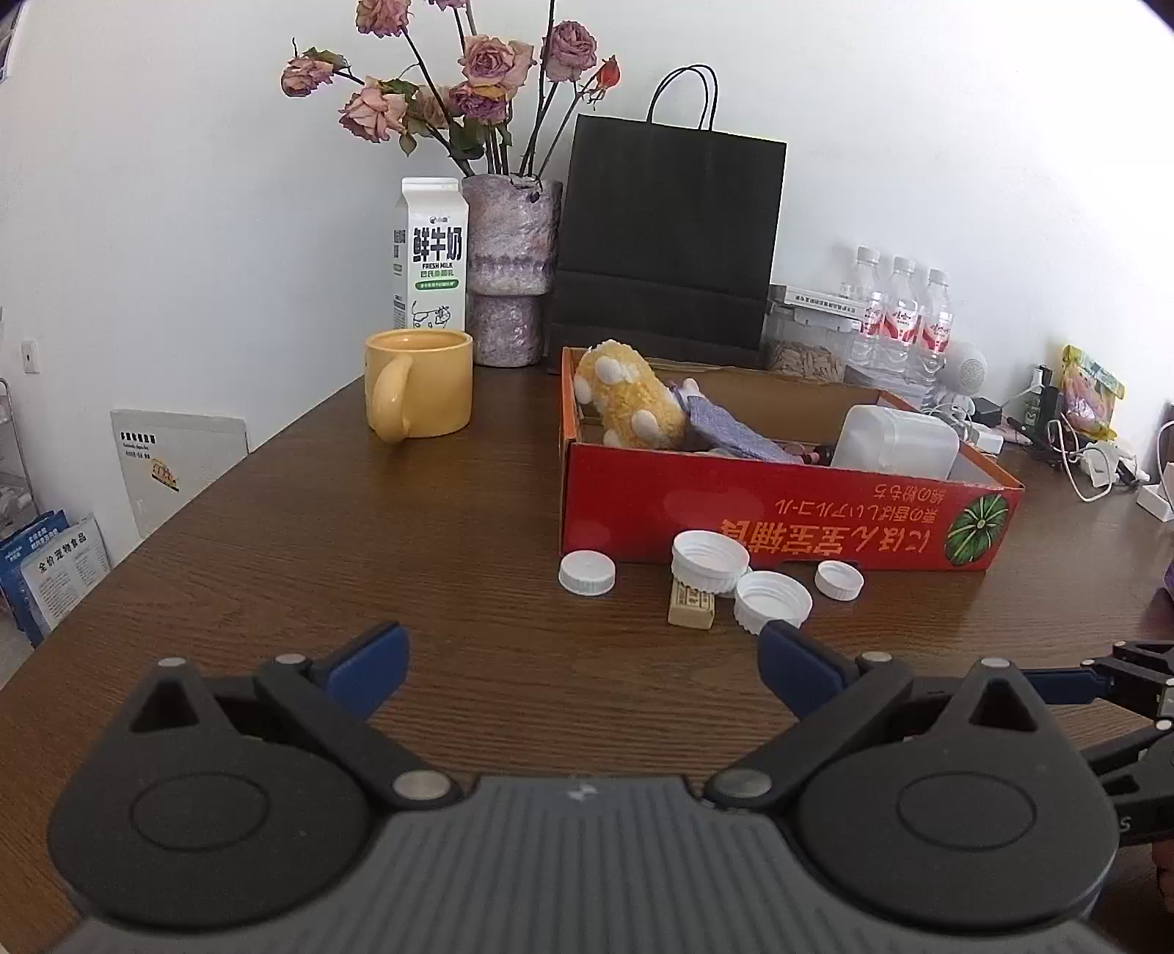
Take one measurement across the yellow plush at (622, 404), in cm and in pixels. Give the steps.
Actual size ~ 5.3 cm
Opposite edges: (602, 418), (661, 381)
Apparent size = sqrt((661 - 602)**2 + (418 - 381)**2) = 70 px
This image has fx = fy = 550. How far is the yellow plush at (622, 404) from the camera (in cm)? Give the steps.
Depth = focal length * actual size / apparent size = 550 * 5.3 / 70 = 41.6 cm
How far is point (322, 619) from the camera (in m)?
0.241
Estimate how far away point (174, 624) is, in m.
0.216
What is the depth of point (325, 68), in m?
0.447
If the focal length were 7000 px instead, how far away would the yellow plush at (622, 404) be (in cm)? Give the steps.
Depth = focal length * actual size / apparent size = 7000 * 5.3 / 70 = 530.0 cm
